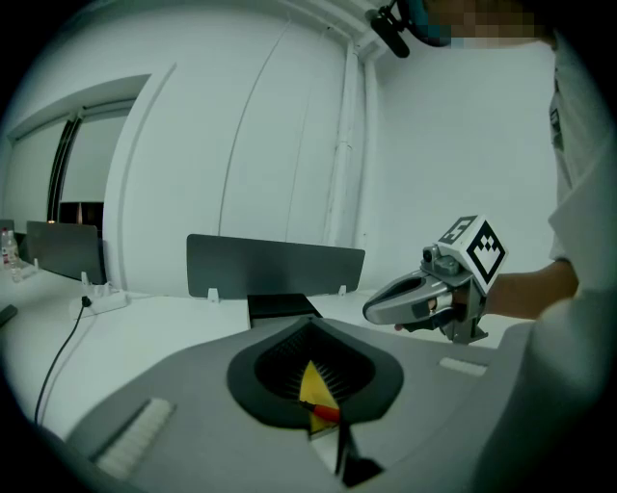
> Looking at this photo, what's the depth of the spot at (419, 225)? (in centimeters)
70.2 centimetres
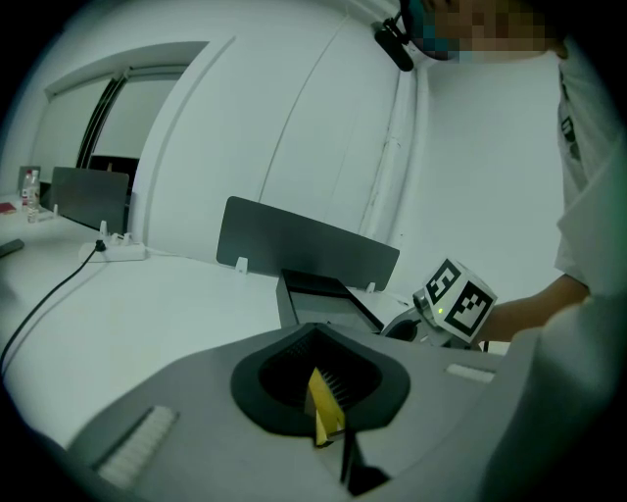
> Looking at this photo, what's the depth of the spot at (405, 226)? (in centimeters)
75.1 centimetres
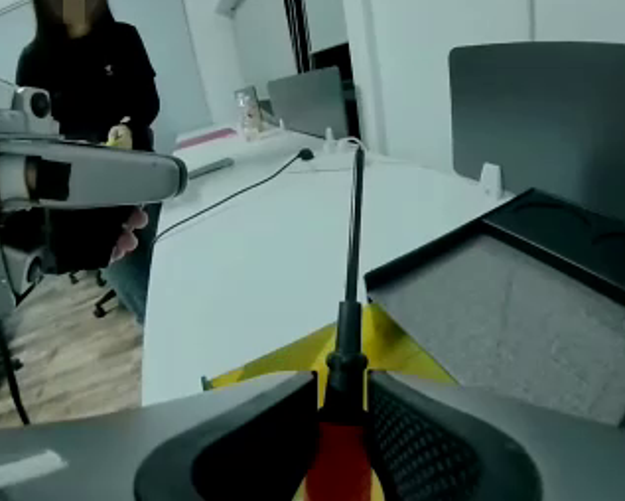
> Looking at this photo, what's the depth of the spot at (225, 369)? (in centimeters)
29.0 centimetres
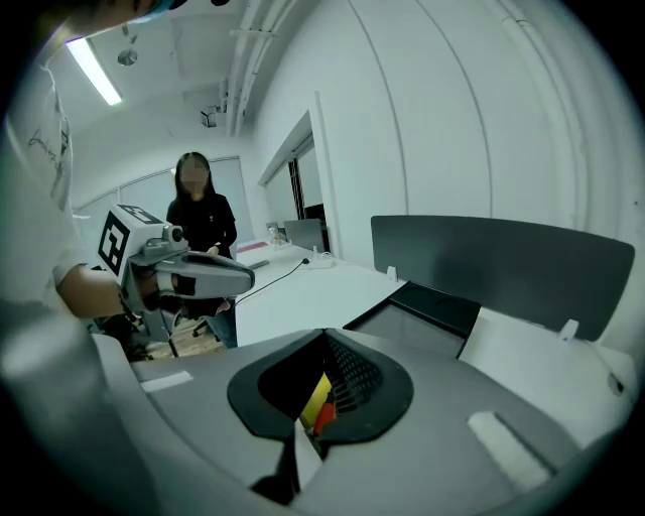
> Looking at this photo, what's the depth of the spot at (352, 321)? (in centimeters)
30.4 centimetres
